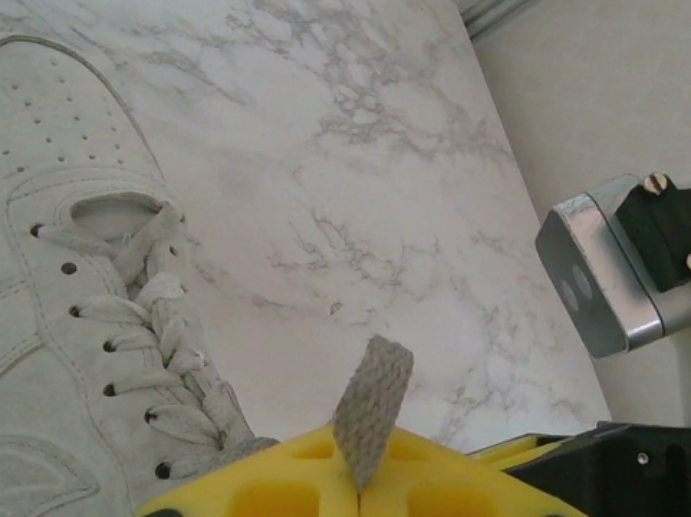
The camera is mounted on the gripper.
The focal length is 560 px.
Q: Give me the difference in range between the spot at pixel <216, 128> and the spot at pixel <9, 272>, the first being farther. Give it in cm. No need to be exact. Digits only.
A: 17
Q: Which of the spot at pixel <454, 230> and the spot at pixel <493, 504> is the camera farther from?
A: spot at pixel <454, 230>
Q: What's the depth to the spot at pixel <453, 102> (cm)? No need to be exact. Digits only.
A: 61
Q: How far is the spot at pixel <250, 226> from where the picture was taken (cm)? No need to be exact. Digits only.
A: 31
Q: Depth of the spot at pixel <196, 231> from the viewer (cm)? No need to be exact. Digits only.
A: 28
